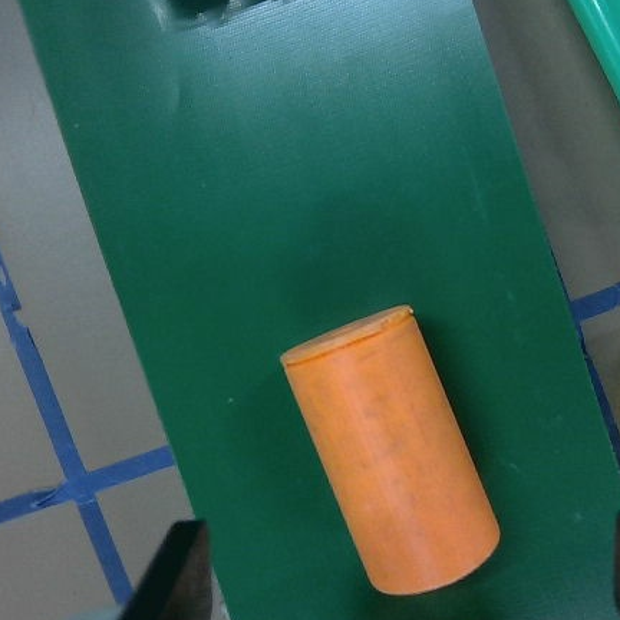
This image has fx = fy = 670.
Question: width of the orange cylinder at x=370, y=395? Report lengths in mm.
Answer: 43 mm

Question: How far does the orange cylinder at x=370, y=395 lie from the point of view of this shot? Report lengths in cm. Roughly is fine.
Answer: 20 cm

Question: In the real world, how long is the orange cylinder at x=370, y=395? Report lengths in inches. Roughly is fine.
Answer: 3 in

